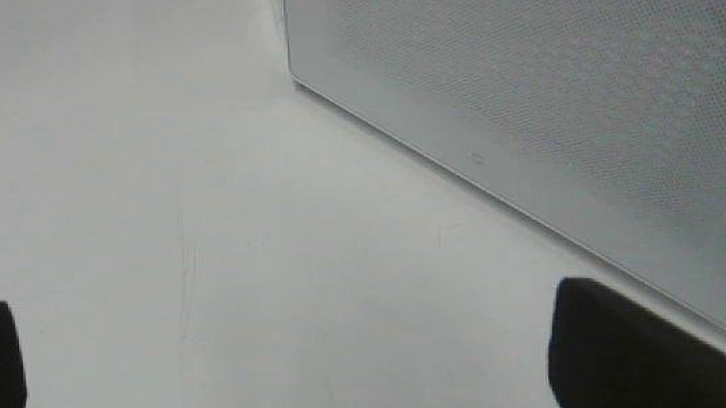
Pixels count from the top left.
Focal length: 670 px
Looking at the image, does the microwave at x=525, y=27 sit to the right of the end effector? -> Yes.
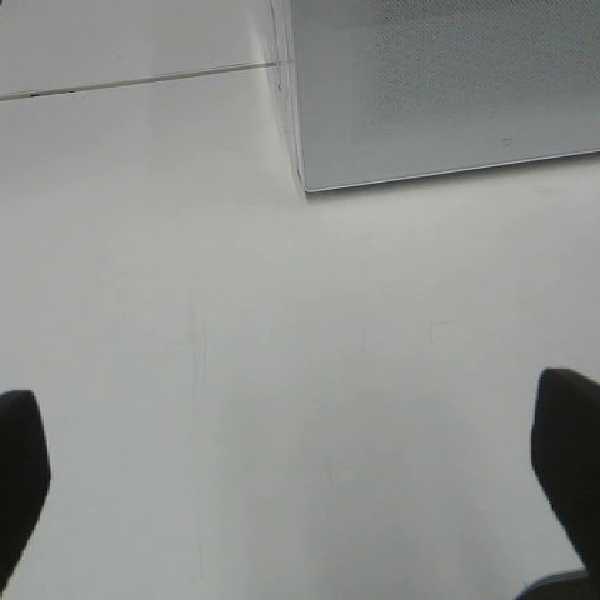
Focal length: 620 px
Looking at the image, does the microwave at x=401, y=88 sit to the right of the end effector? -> Yes.
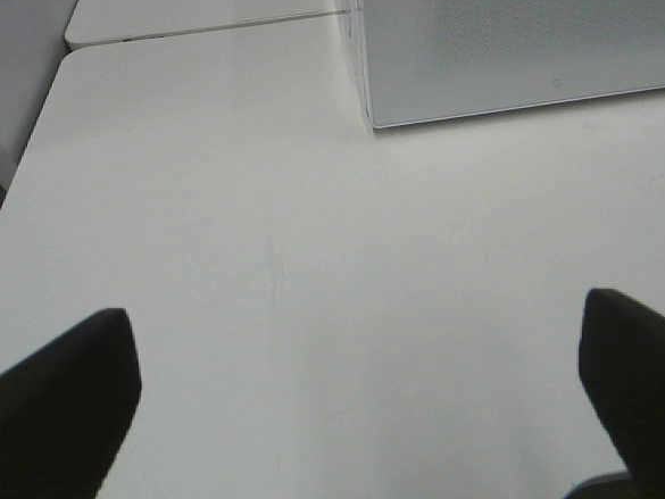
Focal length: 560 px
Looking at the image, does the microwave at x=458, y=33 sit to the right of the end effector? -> Yes.
